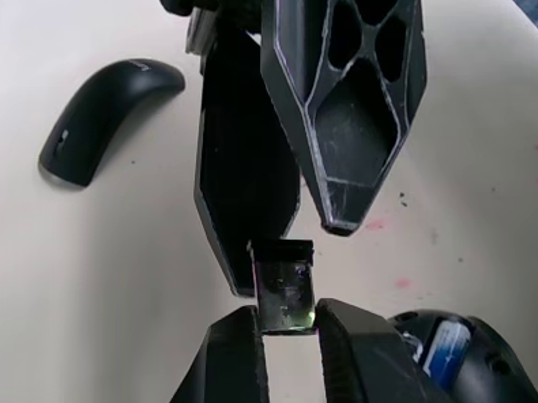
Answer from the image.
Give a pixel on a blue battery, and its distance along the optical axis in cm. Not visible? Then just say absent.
x=447, y=347, 19.6 centimetres

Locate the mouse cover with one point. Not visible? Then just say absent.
x=109, y=116

